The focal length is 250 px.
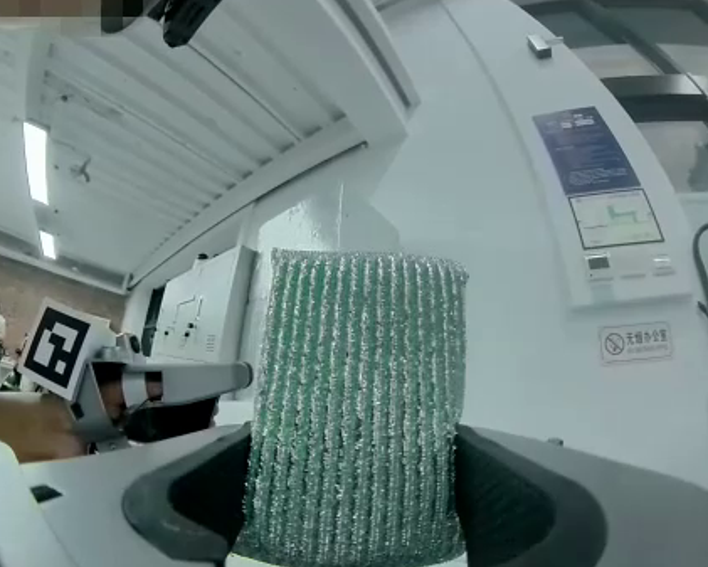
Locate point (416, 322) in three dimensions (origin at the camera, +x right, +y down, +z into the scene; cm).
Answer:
(2.3, 1.4, 9.3)

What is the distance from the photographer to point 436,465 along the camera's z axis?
0.073 meters

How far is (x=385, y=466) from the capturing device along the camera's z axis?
72mm

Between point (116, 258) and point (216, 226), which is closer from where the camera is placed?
point (216, 226)

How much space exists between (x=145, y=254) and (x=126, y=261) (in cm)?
63.4

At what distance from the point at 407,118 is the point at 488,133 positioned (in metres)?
0.499

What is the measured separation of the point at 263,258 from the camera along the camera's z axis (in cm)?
89.0

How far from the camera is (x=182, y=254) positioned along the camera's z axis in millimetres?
2591

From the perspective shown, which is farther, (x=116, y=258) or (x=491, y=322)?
(x=116, y=258)

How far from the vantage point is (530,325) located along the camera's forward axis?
69.3cm

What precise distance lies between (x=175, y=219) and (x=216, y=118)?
1448mm

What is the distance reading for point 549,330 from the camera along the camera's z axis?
659 mm

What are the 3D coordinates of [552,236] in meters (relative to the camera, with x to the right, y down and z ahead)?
(0.670, -0.168, 0.732)

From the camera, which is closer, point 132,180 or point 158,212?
point 132,180

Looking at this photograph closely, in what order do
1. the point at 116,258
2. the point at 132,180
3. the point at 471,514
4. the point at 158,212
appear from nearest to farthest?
the point at 471,514 < the point at 132,180 < the point at 158,212 < the point at 116,258

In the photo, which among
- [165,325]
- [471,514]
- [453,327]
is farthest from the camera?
[165,325]

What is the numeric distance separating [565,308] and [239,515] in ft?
2.983

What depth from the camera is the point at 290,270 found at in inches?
3.86

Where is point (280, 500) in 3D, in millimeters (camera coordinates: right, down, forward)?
(-24, 69, 63)

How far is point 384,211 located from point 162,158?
73.69 inches

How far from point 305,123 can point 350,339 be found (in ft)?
5.795

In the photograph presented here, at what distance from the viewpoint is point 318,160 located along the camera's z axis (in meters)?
1.526

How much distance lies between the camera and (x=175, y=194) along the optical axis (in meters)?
2.040
